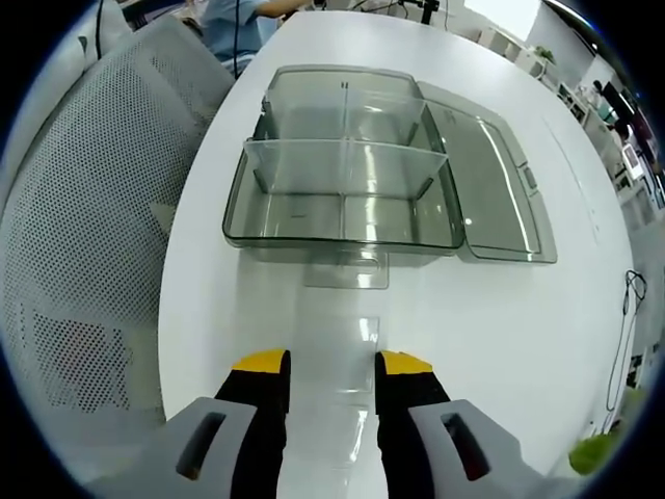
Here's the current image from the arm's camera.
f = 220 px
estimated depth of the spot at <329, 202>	0.144 m
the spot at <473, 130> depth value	0.144 m
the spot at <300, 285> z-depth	0.131 m
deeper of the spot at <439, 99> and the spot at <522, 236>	the spot at <439, 99>
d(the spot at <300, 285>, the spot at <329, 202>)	0.058 m
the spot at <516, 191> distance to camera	0.132 m
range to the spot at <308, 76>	0.139 m
